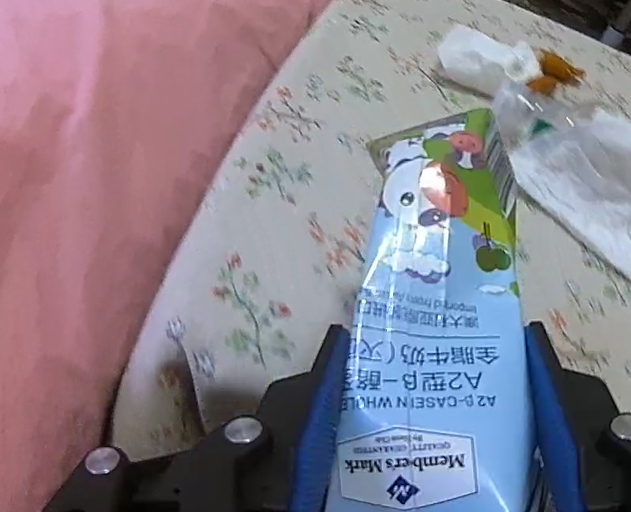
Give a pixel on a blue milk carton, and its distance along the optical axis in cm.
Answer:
(438,369), 10.1 cm

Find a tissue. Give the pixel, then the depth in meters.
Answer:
(476, 55), 0.336 meters

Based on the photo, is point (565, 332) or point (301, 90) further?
point (301, 90)

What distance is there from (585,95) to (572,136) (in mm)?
179

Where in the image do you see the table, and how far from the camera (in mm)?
(295, 132), 282 mm

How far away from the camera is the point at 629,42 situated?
3.992ft

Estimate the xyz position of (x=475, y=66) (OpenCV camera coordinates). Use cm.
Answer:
(11.8, -14.5, 33.5)

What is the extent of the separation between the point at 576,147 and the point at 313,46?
203mm

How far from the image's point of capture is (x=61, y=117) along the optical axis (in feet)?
0.72

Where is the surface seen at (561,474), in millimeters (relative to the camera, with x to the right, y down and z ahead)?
(40, 39, 69)

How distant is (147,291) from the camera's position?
0.23 m

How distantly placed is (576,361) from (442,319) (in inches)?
6.08

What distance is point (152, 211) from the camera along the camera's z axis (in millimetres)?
244

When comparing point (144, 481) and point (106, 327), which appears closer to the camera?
point (144, 481)

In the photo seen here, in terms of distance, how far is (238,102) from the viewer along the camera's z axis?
0.31 metres

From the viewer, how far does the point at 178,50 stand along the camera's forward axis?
0.28 meters

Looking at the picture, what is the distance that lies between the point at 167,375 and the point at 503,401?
15.1cm

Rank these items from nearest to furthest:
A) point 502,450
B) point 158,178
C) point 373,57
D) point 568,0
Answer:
point 502,450
point 158,178
point 373,57
point 568,0

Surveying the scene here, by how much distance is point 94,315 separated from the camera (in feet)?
0.68

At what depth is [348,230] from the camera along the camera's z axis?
0.24m
